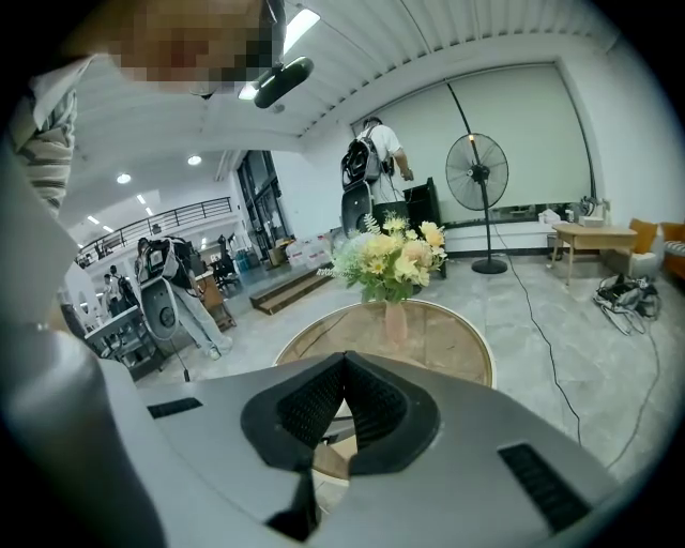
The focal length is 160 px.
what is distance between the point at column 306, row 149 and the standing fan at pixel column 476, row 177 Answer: ~10.1 feet
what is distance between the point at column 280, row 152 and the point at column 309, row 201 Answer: ~5.1 feet
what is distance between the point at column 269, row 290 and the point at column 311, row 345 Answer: ~6.4 feet
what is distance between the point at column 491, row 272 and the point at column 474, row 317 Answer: ~2.6 feet
